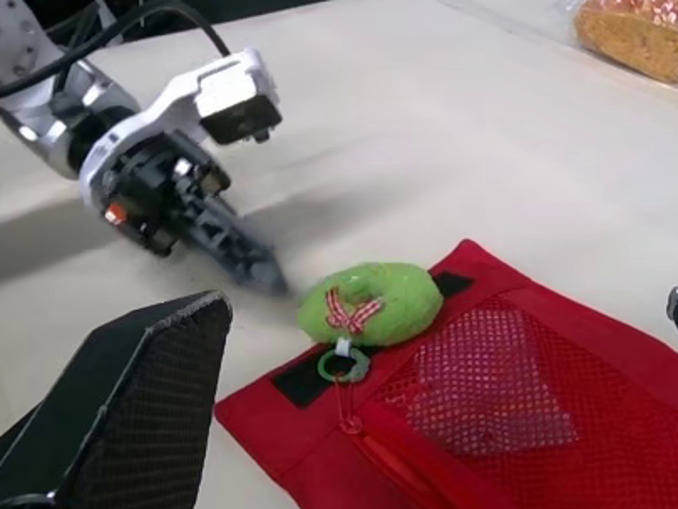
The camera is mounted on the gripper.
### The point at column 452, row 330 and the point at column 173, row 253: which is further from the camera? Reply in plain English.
I'd go with the point at column 173, row 253.

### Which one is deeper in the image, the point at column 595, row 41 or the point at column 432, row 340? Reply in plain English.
The point at column 595, row 41, I'd say.

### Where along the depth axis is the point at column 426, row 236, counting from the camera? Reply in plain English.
Roughly 398 mm.

